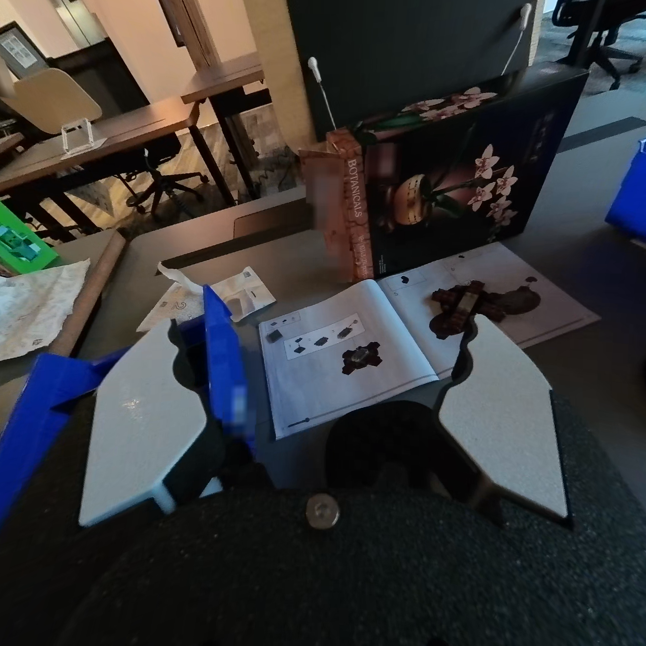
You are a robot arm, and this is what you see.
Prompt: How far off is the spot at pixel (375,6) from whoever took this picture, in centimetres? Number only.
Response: 30.3

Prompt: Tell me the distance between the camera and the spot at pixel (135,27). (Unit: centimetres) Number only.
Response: 397.5

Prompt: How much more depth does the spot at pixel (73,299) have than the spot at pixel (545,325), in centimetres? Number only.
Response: 16.4

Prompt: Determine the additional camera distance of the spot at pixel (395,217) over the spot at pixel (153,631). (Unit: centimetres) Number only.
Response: 30.7

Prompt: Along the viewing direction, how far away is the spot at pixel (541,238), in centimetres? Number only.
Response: 40.2

